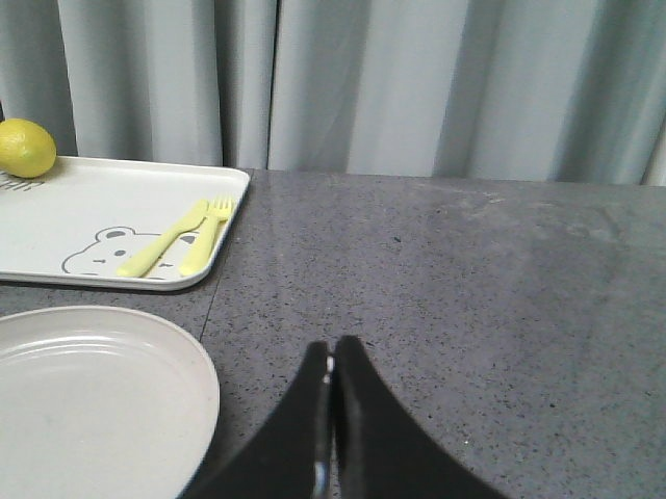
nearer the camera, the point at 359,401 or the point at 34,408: the point at 359,401
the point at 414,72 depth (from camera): 653 mm
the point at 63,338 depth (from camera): 349 mm
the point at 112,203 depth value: 558 mm
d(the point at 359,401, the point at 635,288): 482 mm
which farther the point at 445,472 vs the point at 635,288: the point at 635,288
